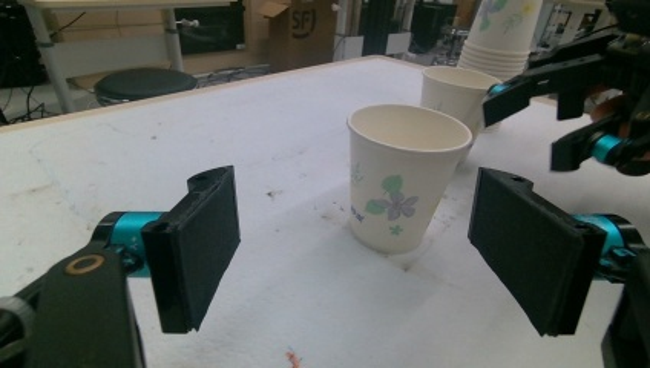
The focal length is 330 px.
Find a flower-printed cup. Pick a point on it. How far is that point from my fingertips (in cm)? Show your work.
Where the fingertips would meet: at (353, 205), depth ≈ 11.4 cm
Flower-printed cup: at (407, 177), depth ≈ 18.5 cm
Ahead = object depth - fingertip depth = 18.5 - 11.4 = 7.1 cm
Right of the fingertips ≈ 3.6 cm
Down from the fingertips ≈ -1.1 cm
Straight-line distance = sqrt(ahead^2 + right^2 + down^2) = sqrt(7.1^2 + 3.6^2 + (-1.1)^2) = 8.0 cm
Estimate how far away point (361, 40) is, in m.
2.28
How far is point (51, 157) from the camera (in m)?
0.29
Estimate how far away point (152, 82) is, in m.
1.10
